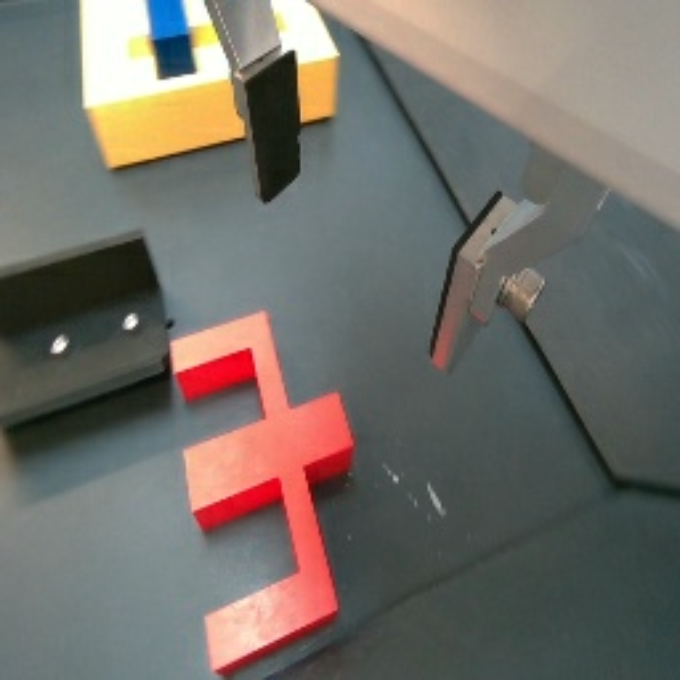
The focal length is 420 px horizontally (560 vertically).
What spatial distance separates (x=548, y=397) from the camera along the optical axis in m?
0.313

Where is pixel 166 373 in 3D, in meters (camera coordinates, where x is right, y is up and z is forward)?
(-0.123, -0.019, 0.306)

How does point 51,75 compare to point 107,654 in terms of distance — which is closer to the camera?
point 107,654

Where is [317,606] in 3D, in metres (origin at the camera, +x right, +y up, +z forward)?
(-0.008, -0.106, 0.217)

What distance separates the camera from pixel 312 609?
216 mm

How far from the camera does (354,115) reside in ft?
1.487

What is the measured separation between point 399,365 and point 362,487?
79 millimetres

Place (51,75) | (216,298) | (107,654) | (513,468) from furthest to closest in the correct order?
(51,75) > (216,298) > (513,468) > (107,654)

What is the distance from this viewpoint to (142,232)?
0.301m

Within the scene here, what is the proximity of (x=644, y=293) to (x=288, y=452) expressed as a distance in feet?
0.824

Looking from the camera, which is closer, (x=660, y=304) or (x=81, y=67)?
(x=660, y=304)

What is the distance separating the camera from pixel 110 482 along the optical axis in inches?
10.63

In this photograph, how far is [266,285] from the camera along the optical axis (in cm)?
34.6

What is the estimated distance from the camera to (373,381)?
1.024 feet

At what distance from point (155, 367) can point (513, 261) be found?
23.2cm

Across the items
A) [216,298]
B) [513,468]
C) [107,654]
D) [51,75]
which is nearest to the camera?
[107,654]

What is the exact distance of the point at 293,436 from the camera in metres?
0.257

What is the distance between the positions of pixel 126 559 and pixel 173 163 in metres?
0.280

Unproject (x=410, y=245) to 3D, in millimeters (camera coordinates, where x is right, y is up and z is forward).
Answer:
(70, 63, 373)

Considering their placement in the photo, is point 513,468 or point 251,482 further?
point 513,468

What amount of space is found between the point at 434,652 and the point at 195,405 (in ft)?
0.634

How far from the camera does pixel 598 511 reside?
0.869 ft

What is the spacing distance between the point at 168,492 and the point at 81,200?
0.784 ft
